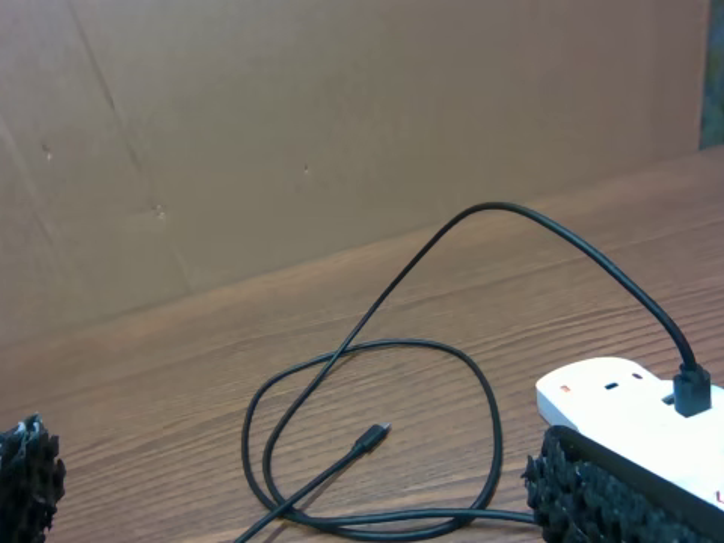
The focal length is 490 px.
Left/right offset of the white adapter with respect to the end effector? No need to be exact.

Right 17 centimetres.

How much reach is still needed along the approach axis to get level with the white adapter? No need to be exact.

About 16 centimetres.

